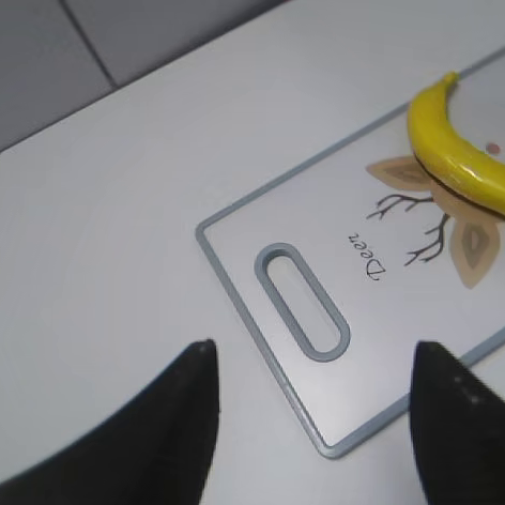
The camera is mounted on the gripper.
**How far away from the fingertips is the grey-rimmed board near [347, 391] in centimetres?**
Approximately 27.4 centimetres

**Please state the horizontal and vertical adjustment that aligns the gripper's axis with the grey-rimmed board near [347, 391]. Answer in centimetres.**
Right by 2.8 centimetres / down by 16.3 centimetres

